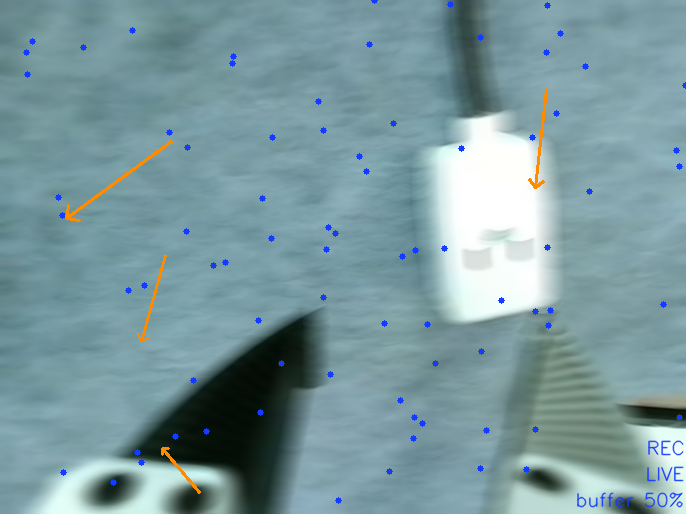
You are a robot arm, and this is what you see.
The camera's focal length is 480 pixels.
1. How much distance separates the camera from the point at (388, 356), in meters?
approximately 0.17 m
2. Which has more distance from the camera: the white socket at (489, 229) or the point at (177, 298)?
the point at (177, 298)
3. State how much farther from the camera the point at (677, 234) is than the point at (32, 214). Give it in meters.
approximately 0.02 m
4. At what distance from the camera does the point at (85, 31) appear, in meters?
approximately 0.12 m
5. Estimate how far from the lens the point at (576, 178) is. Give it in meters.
approximately 0.14 m
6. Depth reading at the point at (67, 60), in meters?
approximately 0.12 m
